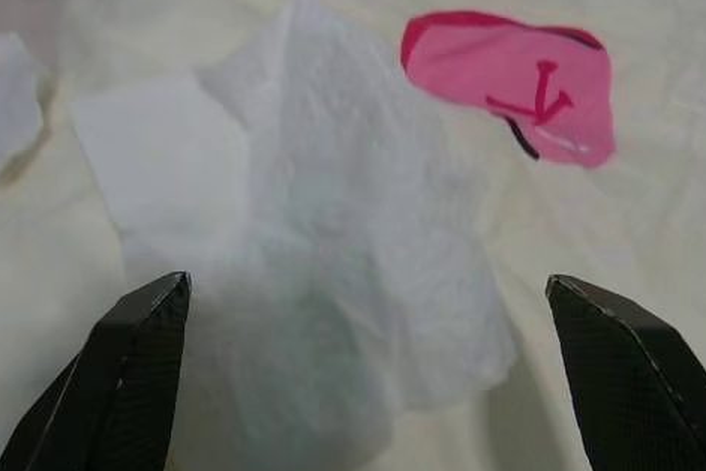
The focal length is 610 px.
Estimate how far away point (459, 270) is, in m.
0.115
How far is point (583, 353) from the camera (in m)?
0.099
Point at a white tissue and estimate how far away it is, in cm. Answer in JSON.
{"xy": [287, 173], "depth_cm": 13.1}
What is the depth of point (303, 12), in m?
0.139
